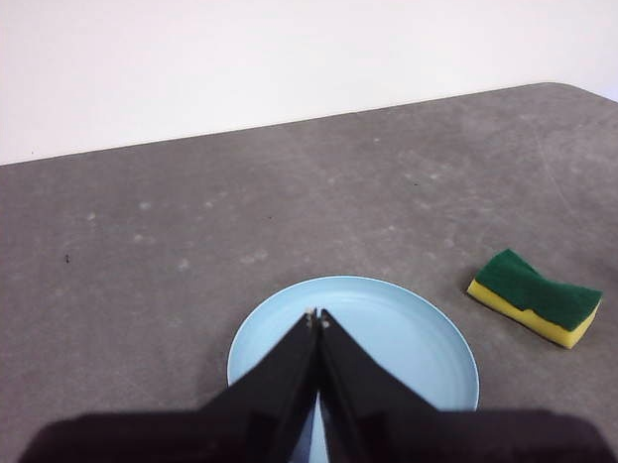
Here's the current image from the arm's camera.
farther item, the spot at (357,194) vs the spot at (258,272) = spot at (357,194)
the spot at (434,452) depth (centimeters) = 5.2
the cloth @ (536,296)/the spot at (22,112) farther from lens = spot at (22,112)
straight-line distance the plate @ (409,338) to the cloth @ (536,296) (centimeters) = 13.0
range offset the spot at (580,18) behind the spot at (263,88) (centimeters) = 21.9
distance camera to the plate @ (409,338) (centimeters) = 41.3
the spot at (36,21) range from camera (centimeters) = 60.5
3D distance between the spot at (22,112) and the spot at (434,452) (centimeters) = 76.6
